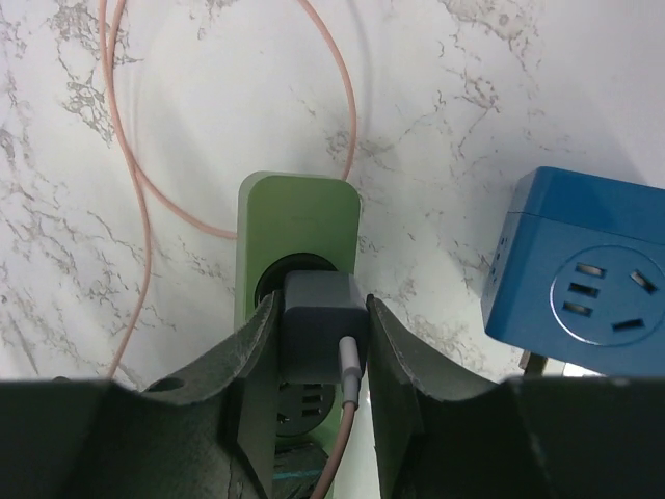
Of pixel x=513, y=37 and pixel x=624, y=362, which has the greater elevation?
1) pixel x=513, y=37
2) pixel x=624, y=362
2
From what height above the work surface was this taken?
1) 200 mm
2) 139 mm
1
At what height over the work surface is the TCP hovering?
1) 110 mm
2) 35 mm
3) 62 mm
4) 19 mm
3
